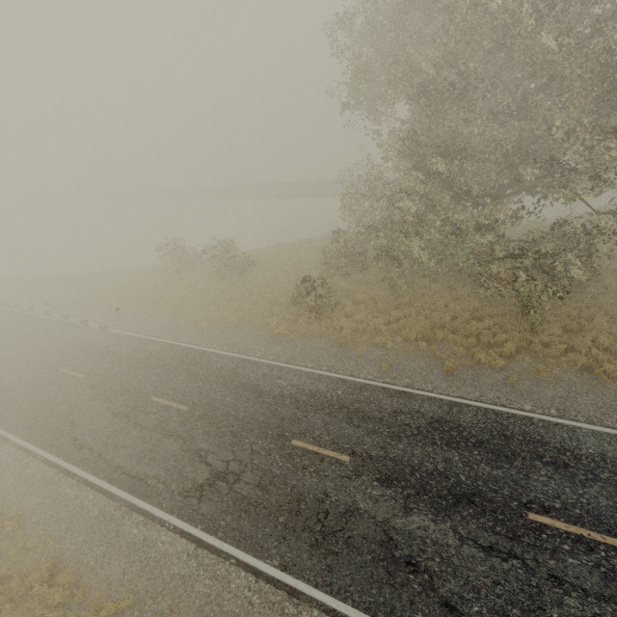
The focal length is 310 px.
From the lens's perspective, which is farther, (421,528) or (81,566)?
(81,566)

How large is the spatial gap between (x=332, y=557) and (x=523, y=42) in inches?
669

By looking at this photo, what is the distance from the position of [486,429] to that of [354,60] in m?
16.8

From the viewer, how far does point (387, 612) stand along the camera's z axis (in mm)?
7547

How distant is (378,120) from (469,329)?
38.0 feet

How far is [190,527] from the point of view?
386 inches

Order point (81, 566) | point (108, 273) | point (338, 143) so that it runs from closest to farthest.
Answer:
point (81, 566), point (108, 273), point (338, 143)

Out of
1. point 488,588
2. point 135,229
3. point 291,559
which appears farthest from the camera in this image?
point 135,229

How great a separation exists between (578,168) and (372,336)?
10.5 meters

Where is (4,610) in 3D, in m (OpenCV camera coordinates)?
(-8.55, 8.50, 8.67)

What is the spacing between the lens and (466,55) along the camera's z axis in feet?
33.0

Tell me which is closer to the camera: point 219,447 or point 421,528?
point 421,528

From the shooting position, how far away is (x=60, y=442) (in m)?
13.3

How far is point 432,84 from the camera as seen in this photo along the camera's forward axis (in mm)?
10859

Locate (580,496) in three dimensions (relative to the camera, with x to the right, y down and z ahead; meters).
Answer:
(7.75, 5.33, 8.77)

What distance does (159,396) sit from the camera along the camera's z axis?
47.5ft

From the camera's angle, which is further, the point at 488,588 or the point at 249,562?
the point at 249,562

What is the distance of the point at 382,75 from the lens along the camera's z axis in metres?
13.8

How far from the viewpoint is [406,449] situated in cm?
1063

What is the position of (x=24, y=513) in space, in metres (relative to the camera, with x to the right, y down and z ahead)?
(-10.26, 7.40, 11.15)

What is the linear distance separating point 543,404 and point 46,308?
107 ft

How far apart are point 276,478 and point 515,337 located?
464 inches

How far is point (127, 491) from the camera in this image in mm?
11102
